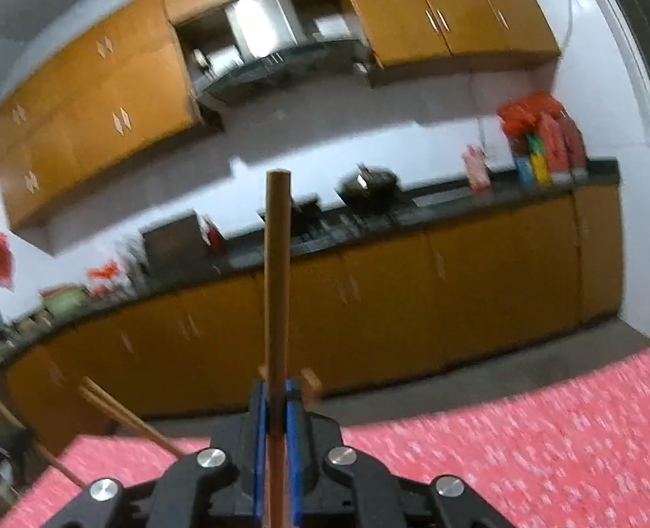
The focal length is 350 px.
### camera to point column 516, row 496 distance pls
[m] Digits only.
0.28

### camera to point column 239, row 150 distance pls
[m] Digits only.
1.91

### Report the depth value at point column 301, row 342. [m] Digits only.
1.52

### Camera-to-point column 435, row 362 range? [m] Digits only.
1.53

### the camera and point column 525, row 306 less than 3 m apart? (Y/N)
Y

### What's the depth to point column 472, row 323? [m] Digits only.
1.48

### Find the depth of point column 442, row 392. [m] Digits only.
1.43

